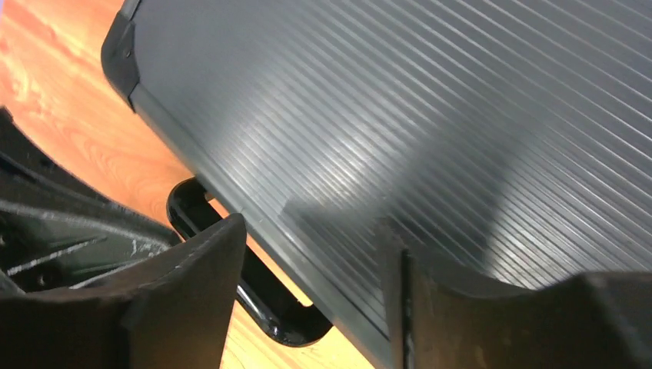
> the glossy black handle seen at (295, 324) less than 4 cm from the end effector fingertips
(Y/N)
N
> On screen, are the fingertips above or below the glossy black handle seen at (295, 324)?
above
